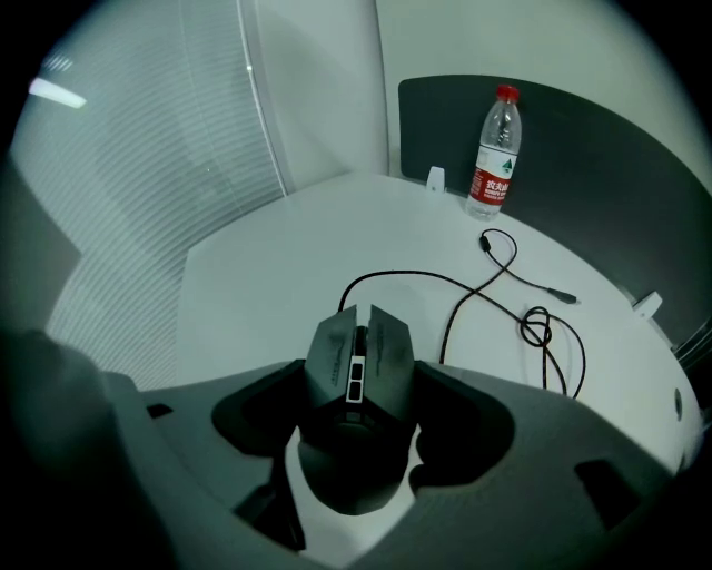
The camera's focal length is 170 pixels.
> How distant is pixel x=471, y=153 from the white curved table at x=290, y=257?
14.0 inches
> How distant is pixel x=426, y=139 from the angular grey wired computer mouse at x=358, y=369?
16.0 inches
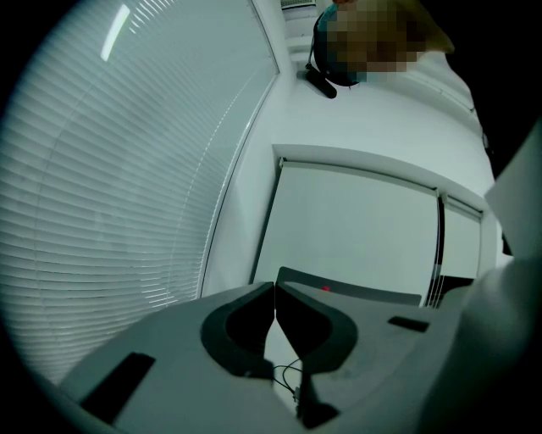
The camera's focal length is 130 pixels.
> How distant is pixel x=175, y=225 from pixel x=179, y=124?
12.3 inches
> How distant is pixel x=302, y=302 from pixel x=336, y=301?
0.8 inches
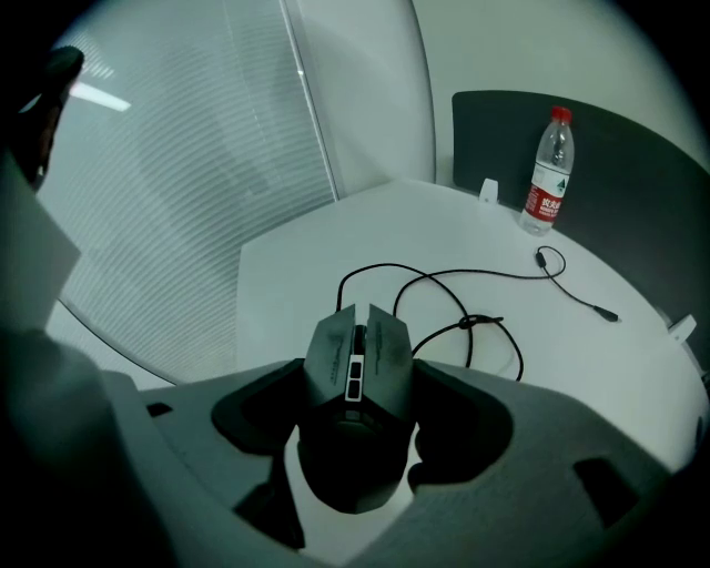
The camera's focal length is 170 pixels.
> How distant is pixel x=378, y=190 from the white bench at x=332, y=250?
11.8 inches
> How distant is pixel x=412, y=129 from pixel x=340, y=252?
20.8 inches
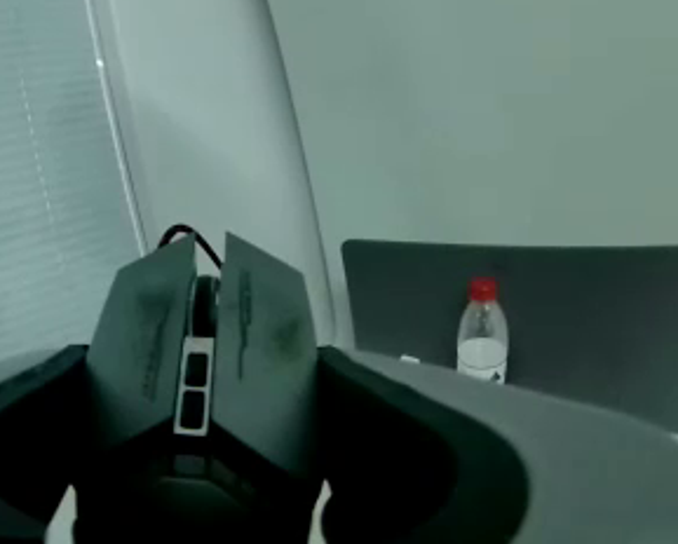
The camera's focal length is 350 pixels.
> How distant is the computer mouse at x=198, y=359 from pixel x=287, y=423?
1.2 inches
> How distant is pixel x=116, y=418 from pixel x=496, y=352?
16.7 inches
